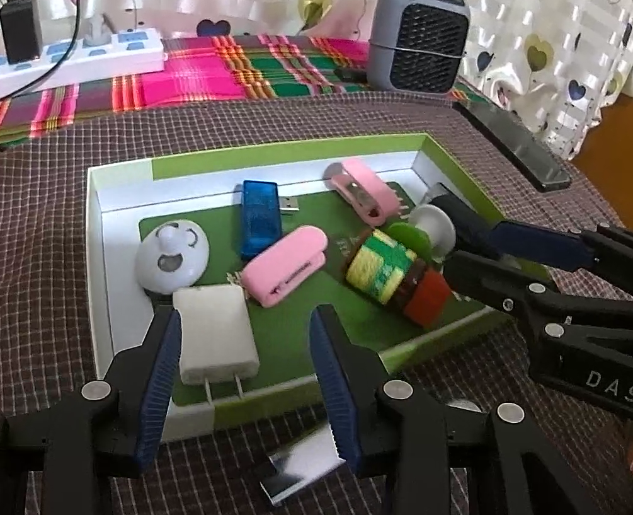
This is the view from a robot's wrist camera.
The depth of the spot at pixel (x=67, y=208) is 0.201 meters.
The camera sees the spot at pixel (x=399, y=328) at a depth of 0.202 meters.
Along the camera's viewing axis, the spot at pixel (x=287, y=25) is 0.462 meters out.
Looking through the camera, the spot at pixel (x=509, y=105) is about 0.734 meters away.
